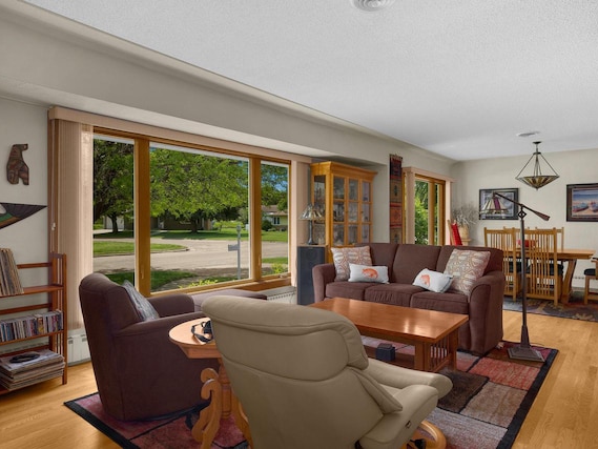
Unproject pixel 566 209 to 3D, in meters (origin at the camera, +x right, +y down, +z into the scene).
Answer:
(4.73, -0.26, 7.14)

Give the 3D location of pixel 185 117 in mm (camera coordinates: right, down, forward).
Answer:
(-963, -911, 3531)

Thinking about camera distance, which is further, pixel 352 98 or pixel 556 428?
pixel 352 98

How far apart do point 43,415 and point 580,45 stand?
4.22 metres

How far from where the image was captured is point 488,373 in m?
3.21

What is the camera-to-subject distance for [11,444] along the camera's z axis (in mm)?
2286

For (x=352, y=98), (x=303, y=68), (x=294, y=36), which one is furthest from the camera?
(x=352, y=98)

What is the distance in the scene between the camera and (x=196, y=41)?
8.96 ft

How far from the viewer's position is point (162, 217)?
4.20 meters

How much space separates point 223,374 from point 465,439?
1383 mm

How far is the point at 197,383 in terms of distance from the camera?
262 centimetres

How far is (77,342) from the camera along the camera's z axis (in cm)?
345

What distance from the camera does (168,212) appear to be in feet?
13.9

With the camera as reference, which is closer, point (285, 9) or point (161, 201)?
point (285, 9)

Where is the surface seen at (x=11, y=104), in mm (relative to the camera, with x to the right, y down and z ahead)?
(-2113, -880, 3086)

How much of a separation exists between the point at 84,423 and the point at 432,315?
2.49 m

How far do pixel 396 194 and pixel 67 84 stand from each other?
16.0 ft

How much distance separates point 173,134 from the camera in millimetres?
3958

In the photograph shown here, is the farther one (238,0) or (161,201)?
(161,201)

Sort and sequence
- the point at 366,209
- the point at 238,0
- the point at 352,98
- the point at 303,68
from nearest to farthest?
1. the point at 238,0
2. the point at 303,68
3. the point at 352,98
4. the point at 366,209

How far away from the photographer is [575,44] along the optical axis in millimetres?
2703

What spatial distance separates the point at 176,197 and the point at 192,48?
1.81m

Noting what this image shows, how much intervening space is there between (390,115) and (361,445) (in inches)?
152
